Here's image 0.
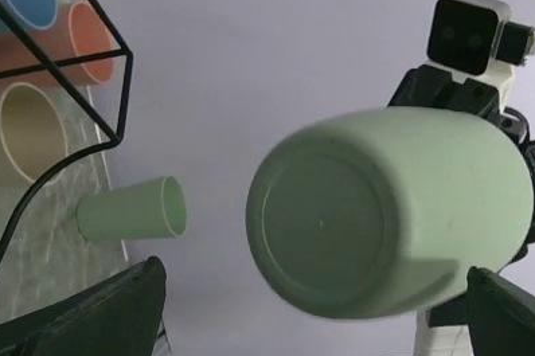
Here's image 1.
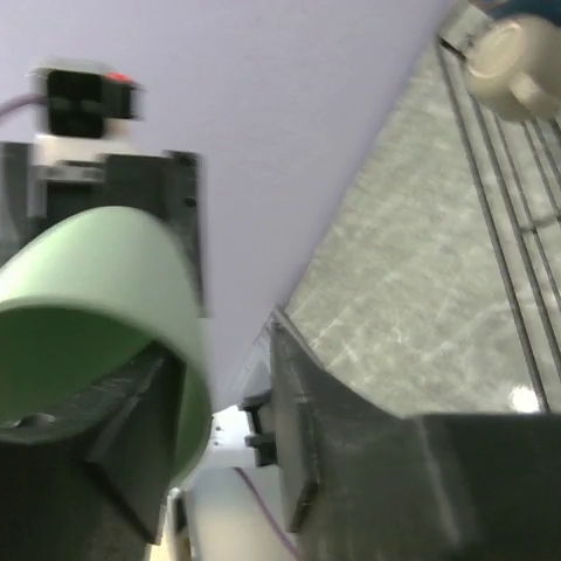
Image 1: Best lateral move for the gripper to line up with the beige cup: right.
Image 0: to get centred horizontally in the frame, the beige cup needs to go right.
